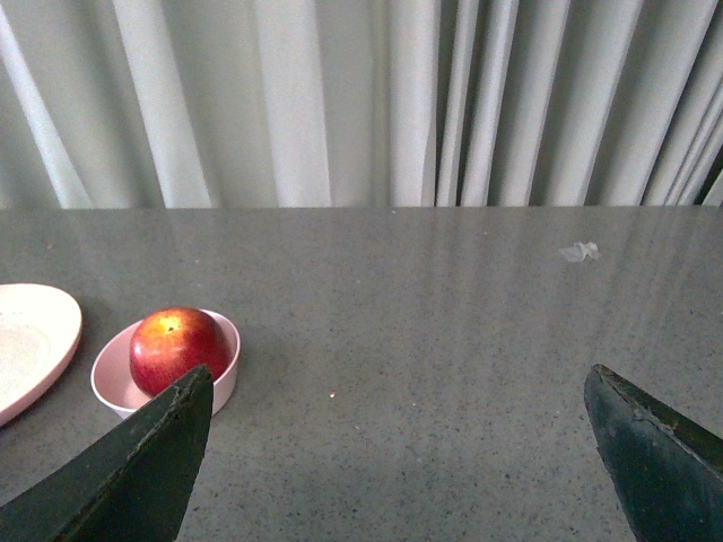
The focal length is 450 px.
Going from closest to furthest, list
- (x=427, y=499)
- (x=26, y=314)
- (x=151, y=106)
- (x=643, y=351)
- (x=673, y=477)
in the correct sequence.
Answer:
(x=673, y=477) → (x=427, y=499) → (x=643, y=351) → (x=26, y=314) → (x=151, y=106)

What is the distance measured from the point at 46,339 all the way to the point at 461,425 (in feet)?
1.344

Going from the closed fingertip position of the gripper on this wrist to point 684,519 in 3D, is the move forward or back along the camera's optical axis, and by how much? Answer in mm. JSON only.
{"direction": "back", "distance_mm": 27}

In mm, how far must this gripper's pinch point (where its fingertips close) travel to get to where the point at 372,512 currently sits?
246

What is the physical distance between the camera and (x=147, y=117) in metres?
0.630

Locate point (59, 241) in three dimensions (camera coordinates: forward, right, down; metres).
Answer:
(0.624, -0.424, -0.050)

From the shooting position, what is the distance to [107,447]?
0.072 metres

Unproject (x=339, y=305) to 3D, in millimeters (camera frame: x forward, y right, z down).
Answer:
(496, -25, 32)

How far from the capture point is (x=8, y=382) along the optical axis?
39.9 cm

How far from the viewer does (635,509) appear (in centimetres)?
8.5

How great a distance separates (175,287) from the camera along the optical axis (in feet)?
1.735

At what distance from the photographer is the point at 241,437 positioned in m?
0.353

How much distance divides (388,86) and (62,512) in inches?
25.11

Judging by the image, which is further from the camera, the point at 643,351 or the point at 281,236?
the point at 281,236

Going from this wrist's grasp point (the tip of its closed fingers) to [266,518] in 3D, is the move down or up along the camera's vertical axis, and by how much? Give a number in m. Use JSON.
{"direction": "down", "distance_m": 0.141}

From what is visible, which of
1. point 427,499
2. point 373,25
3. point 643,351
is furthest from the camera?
point 373,25

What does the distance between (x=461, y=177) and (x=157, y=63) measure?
0.455 meters

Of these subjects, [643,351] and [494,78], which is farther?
[494,78]

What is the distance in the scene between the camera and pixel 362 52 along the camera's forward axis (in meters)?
0.590

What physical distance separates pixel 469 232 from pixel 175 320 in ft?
1.408

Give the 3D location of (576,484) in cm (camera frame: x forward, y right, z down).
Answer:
(31.9, 15.4, 14.9)

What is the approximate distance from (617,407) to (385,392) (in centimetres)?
31.5

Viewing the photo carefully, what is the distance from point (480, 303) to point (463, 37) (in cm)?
33.5

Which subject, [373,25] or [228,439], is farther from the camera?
[373,25]

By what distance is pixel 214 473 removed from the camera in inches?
12.92

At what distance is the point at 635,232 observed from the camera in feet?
2.105

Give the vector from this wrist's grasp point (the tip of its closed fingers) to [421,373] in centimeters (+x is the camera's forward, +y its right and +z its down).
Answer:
(31.0, 4.7, 6.6)
